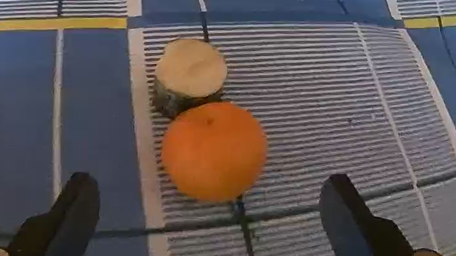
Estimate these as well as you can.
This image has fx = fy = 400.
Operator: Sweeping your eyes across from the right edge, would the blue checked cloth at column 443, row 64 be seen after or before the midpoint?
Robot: Before.
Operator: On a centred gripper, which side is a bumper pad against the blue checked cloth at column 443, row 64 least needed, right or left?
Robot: Left.
